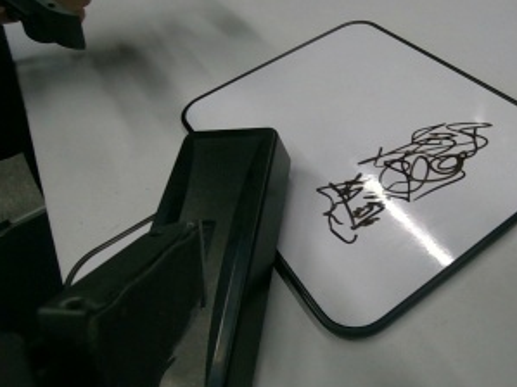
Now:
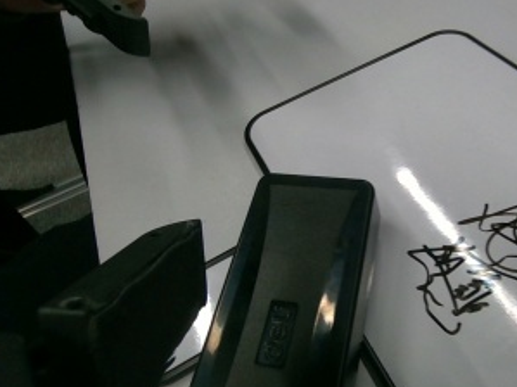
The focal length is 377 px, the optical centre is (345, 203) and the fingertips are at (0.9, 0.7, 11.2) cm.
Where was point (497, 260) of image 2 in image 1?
[387, 186]
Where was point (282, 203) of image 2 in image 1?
[204, 151]
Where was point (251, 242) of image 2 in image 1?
[178, 183]
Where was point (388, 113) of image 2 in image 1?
[304, 88]
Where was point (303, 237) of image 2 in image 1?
[220, 174]
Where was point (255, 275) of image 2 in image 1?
[181, 206]
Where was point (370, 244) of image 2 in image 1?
[276, 176]
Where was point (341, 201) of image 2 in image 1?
[250, 144]
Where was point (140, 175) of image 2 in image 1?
[88, 161]
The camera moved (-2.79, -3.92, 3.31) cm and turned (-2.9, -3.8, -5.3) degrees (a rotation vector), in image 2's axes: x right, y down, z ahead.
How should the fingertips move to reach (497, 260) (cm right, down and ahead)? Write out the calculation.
In image 1: (387, 186)
Lens distortion: small
With the camera's turn undone = (387, 186) rotated by (2.9, 3.8, 5.3) degrees = (415, 172)
Disparity in y = 172 - 260 = -88 px
Pixels from centre = 172 - 203 = -31 px
Depth = (focal length · move down - pixels from centre · move ahead) / disparity = (377 · (-3.92) - (-31) · 3.31) / (-88) = (-1477.84 - (-102.61)) / (-88) = -1375.23 / (-88) = 15.6 cm
Right of the camera = (x - centre x) · depth / focal length = (497 - 345) · 15.6 / 377 = 6.3 cm
Down from the camera = (y - centre y) · depth / focal length = (260 - 203) · 15.6 / 377 = 2.4 cm
From the fingertips = (right, down, depth) - fingertips = (6.3, 2.4, 15.6) - (0.9, 0.7, 11.2) = (5.4, 1.7, 4.4) cm
Between the fingers? no
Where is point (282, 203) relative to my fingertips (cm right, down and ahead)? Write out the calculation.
In image 1: (204, 151)
Lens distortion: small
With the camera's turn undone = (204, 151) rotated by (2.9, 3.8, 5.3) degrees = (237, 121)
Disparity in y = 121 - 203 = -82 px
Pixels from centre = 121 - 203 = -82 px
Depth = (focal length · move down - pixels from centre · move ahead) / disparity = (377 · (-3.92) - (-82) · 3.31) / (-82) = (-1477.84 - (-271.42)) / (-82) = -1206.42 / (-82) = 14.7 cm
Right of the camera = (x - centre x) · depth / focal length = (282 - 345) · 14.7 / 377 = -2.5 cm
Down from the camera = (y - centre y) · depth / focal length = (203 - 203) · 14.7 / 377 = 0.0 cm
From the fingertips = (right, down, depth) - fingertips = (-2.5, 0.0, 14.7) - (0.9, 0.7, 11.2) = (-3.4, -0.7, 3.5) cm
Between the fingers? no
